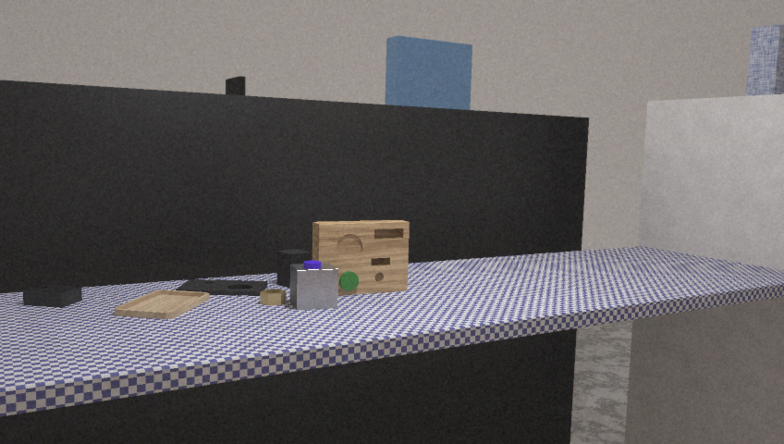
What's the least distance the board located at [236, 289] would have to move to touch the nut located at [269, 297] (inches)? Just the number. 1.6
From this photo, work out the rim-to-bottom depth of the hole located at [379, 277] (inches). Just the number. 0.3
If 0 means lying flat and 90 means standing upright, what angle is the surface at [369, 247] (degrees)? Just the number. 90
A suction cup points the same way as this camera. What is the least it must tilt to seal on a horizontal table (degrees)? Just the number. 84
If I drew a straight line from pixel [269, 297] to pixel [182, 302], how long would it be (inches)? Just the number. 5.8
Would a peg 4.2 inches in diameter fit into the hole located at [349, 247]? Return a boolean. False
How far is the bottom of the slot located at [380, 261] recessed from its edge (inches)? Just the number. 1.1
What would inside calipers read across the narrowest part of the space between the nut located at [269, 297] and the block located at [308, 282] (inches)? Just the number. 0.3
